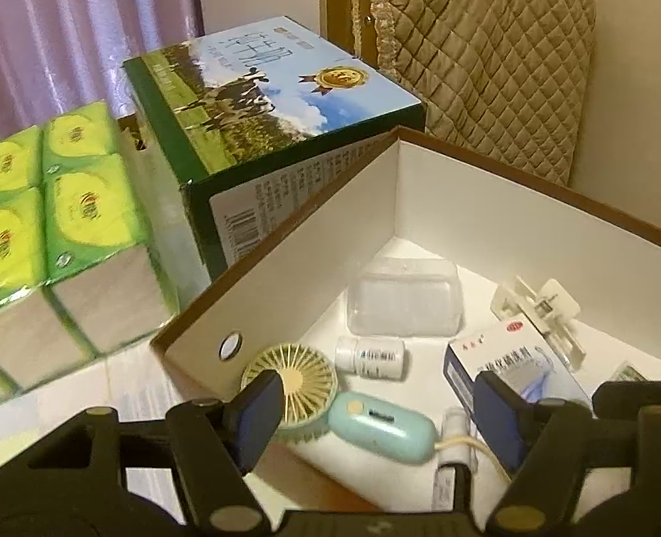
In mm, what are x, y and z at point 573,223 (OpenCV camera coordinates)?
(168, -31, 308)

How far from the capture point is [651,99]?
638mm

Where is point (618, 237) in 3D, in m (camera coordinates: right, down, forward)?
(0.194, -0.021, 0.289)

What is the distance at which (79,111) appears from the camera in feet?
1.480

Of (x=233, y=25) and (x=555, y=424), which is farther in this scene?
(x=233, y=25)

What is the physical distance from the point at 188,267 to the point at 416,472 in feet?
0.769

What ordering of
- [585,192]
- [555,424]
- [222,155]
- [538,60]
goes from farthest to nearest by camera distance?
[585,192] → [538,60] → [222,155] → [555,424]

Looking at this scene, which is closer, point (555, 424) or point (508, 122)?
point (555, 424)

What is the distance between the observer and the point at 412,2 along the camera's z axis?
19.31 inches

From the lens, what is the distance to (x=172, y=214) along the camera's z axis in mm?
377

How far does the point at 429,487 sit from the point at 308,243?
0.573ft

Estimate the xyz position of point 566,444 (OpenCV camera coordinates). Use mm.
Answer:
(42, 33, 78)

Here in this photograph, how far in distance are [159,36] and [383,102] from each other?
110.0 centimetres

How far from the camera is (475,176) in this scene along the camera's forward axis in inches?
13.32

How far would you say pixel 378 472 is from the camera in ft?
0.950

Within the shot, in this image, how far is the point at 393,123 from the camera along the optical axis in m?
0.359

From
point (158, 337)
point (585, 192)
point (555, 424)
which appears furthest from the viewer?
point (585, 192)

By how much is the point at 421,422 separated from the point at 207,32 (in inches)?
46.55

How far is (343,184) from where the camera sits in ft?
1.057

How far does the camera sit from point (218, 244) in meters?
0.350

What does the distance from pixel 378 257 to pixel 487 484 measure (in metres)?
0.210

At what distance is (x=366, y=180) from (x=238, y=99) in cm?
12.7
